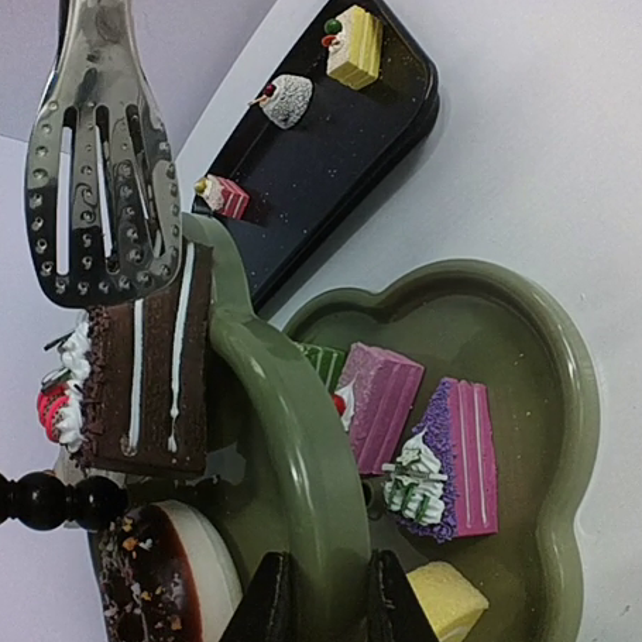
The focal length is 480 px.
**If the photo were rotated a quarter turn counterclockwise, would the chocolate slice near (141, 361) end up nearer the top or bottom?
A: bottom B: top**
A: bottom

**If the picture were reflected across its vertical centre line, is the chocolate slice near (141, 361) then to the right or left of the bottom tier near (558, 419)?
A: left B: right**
B: right

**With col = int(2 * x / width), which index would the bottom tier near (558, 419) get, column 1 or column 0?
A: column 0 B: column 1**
B: column 1

